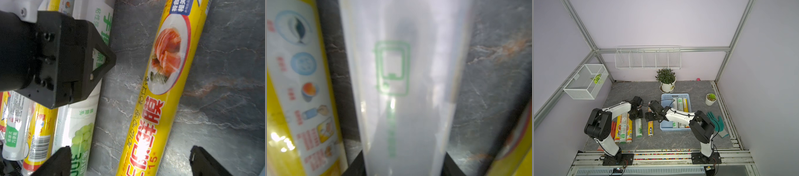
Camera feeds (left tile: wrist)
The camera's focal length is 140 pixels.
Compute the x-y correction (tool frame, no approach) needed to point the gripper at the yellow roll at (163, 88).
1.2 inches right; 0.9 inches up
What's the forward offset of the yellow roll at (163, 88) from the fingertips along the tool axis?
1.9 inches
